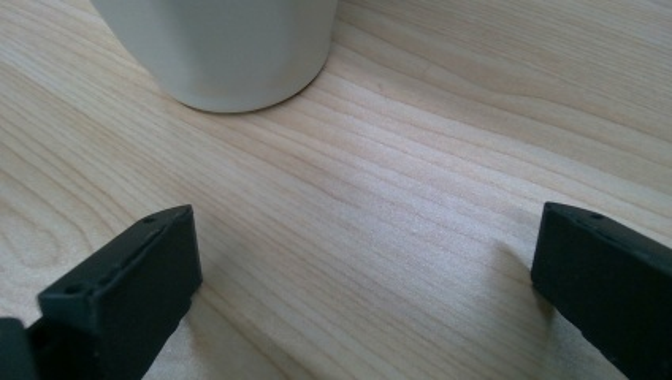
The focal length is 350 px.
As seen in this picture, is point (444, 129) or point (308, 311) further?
point (444, 129)

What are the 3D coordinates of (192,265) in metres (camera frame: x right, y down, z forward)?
(-0.032, 0.017, 0.077)

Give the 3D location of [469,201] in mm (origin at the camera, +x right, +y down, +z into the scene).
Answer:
(42, 4, 107)

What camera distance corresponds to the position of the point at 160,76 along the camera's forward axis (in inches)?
4.23

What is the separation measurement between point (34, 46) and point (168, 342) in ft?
0.438

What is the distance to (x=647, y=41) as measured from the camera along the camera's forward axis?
139 mm

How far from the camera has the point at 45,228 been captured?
10.2cm

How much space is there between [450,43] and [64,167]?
0.482 ft

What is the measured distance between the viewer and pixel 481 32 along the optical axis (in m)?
0.142

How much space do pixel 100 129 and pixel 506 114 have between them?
14.2 centimetres

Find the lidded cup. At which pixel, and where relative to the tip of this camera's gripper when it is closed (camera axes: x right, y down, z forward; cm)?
(221, 48), offset (-4.0, -4.5, -2.0)

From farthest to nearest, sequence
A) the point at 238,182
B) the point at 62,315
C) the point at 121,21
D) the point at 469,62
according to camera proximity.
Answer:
the point at 469,62
the point at 238,182
the point at 121,21
the point at 62,315

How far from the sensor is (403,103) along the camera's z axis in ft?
0.407

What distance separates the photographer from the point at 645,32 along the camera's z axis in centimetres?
14.2

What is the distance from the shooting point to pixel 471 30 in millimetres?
142

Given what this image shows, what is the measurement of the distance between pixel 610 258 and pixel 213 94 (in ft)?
0.358

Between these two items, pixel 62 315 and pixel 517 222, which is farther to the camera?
pixel 517 222

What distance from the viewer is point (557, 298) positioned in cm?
7.6
